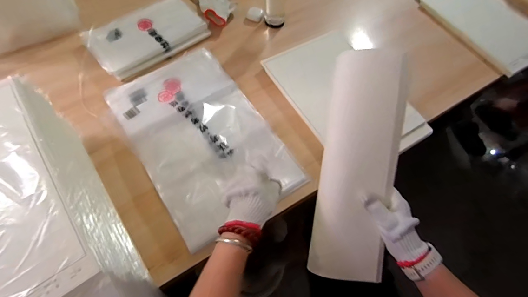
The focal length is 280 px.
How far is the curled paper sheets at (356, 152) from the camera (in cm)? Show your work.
Opposite edges: (375, 49), (343, 280)
Physical span ≈ 38.4 cm
Span in the image = √((375 − 343)² + (280 − 49)²) = 233 px
Distance from the camera = focal length × physical span ÷ span in the image = 280 × 38.4 ÷ 233 = 46.1 cm
